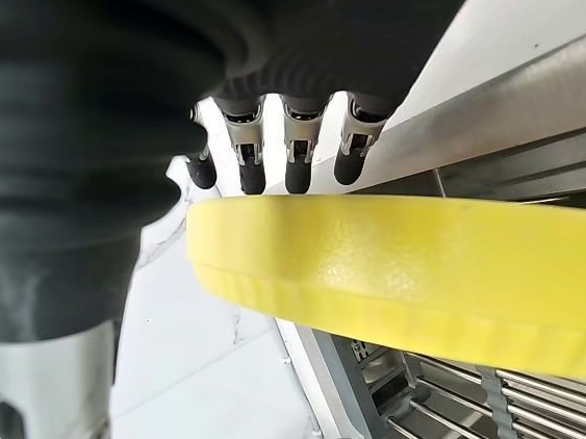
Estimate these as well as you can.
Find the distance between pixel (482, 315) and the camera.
About 78mm.

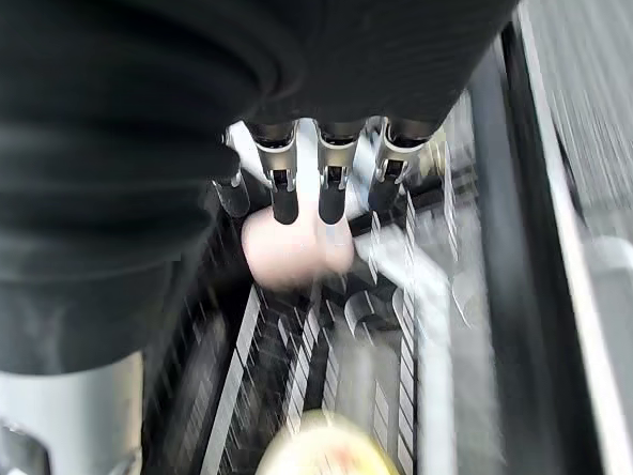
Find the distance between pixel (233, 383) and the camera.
About 361mm.

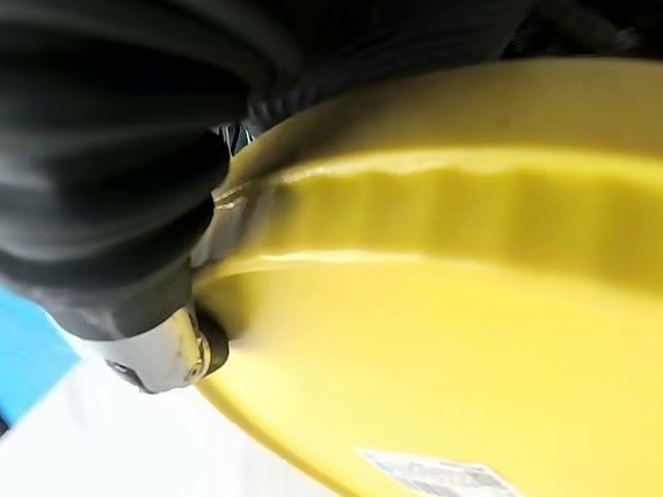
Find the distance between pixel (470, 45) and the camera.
About 70mm.

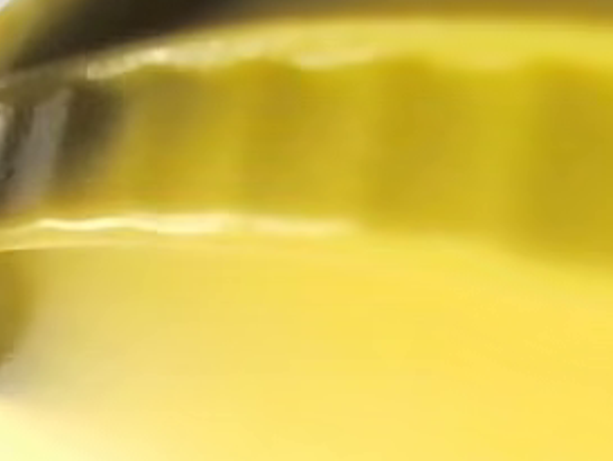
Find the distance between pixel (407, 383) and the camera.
About 80mm.

